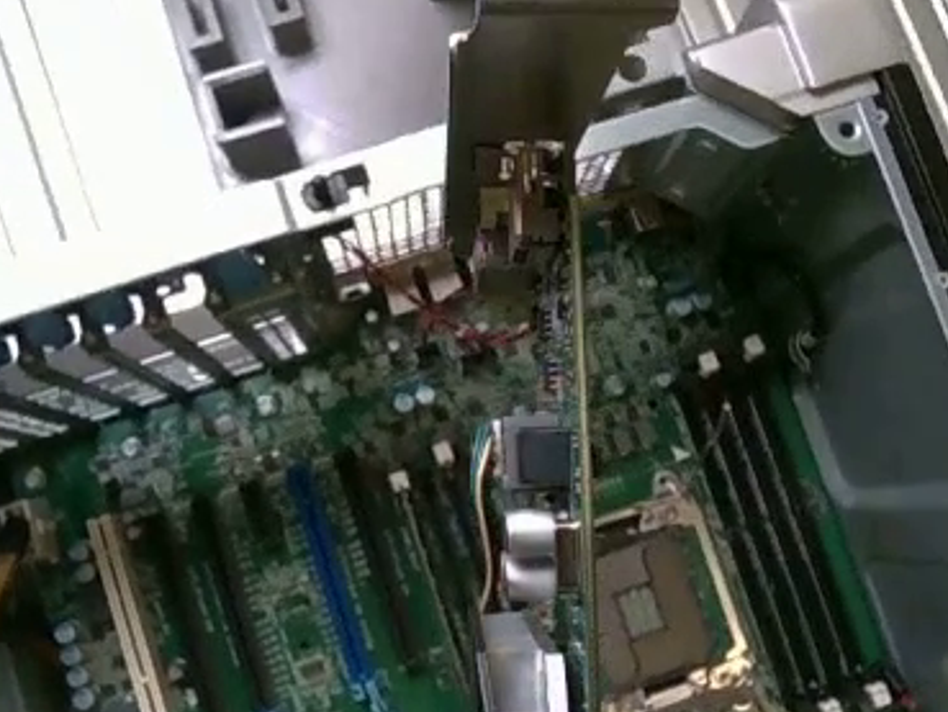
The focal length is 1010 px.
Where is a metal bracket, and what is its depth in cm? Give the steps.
Position in the image: (805, 50)
Opposite edges: (697, 89), (891, 14)
Size in pixels = sqrt((891 - 697)^2 + (89 - 14)^2) = 208 px
Actual size: about 5.8 cm
Depth = focal length * actual size / size in pixels = 1010 * 5.8 / 208 = 28.2 cm
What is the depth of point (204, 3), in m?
0.436
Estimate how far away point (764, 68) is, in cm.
29.0
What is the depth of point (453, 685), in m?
0.411
